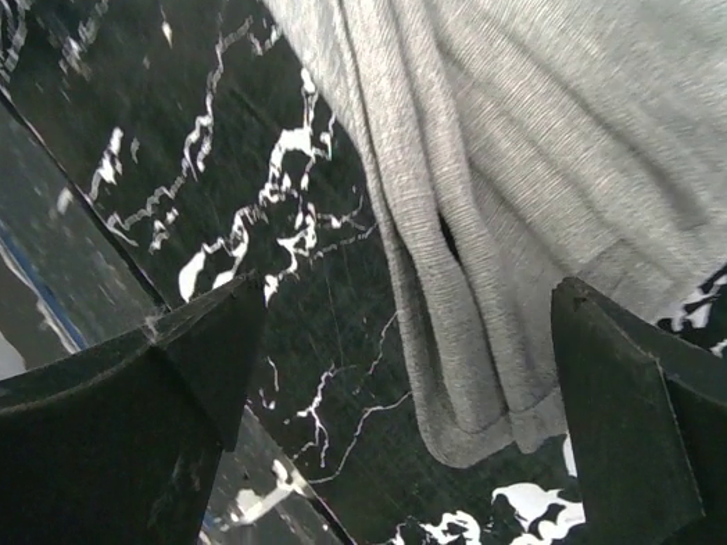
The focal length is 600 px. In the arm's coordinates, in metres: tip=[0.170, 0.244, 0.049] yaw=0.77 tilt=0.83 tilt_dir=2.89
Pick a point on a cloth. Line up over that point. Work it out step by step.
Cloth: at (611, 56)
Spot straight below the gripper: (439, 270)
Error right in the picture: about 0.041 m
Error up in the picture: about 0.056 m
Picture right, in the arm's axes = (cos(yaw), sin(yaw)) = (cos(0.77), sin(0.77)) = (0.718, 0.696)
Picture up, in the arm's axes = (-sin(yaw), cos(yaw)) = (-0.696, 0.718)
Move = error right * picture right + error up * picture up = 0.041 * (0.718, 0.696) + 0.056 * (-0.696, 0.718) = (-0.010, 0.069) m
Goal = tip + move = (0.170, 0.244) + (-0.010, 0.069) = (0.160, 0.313) m
Distance to move = sqrt((-0.010)^2 + 0.069^2) = 0.070 m
Lined up before moving (within 0.02 m)? 0.070 >= 0.02, so no
